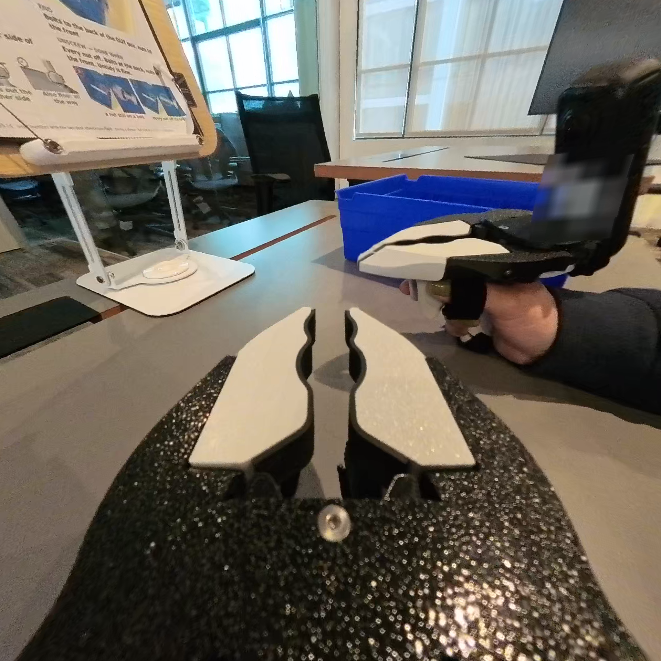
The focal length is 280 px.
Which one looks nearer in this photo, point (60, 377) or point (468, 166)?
point (60, 377)

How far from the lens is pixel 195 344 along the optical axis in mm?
279

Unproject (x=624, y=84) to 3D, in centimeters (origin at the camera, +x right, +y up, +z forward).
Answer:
(14.1, 11.8, 13.3)

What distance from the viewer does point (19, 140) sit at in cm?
23.7

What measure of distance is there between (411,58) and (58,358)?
14.627ft

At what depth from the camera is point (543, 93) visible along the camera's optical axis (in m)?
1.885

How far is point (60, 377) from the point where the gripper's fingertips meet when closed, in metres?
0.264

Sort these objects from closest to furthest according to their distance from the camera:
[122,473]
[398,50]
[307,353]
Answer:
[122,473]
[307,353]
[398,50]

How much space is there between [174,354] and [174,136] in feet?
0.961

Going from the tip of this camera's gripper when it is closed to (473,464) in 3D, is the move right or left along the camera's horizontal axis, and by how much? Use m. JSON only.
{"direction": "right", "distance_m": 0.032}

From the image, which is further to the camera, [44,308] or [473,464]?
[44,308]

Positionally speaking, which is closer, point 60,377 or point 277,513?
point 277,513

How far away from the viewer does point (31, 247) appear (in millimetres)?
2695

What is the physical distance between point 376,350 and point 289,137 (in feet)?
5.333

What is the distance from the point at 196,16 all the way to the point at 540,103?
4.998m

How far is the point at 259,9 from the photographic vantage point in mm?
3569

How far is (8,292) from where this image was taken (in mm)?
1897

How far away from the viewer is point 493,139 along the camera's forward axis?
10.311ft

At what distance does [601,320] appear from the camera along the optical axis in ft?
0.639

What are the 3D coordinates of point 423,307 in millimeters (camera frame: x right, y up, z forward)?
(70, 17, 210)

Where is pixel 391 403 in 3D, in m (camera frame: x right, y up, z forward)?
(0.017, -0.021, 0.078)

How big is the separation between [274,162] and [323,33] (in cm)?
333.6

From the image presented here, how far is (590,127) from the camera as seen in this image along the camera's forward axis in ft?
0.502

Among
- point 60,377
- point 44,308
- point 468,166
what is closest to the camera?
point 60,377

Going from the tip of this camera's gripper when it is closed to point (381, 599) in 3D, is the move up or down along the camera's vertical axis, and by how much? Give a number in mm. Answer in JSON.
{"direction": "down", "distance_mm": 49}

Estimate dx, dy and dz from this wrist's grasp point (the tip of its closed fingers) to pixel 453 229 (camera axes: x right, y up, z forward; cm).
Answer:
(9.1, 6.6, 6.1)

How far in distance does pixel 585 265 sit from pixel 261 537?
26.2cm
